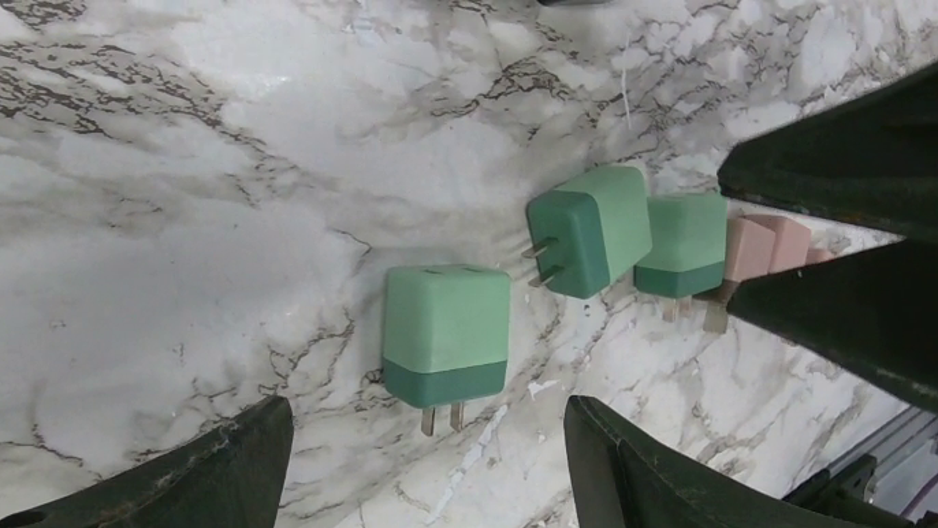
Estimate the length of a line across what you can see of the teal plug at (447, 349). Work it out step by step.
Real size ~ 4.5 cm
Opposite edges: (383, 347), (508, 352)
Size in pixels = sqrt((508 - 383)**2 + (352 - 347)**2) = 125 px
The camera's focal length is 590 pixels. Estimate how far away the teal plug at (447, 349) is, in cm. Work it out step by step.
Distance = focal length * real size / size in pixels = 590 * 4.5 / 125 = 21.2 cm
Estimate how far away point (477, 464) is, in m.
0.261
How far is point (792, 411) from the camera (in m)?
0.455
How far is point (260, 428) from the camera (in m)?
0.119
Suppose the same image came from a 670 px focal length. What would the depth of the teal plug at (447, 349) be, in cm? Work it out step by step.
Distance = focal length * real size / size in pixels = 670 * 4.5 / 125 = 24.1 cm
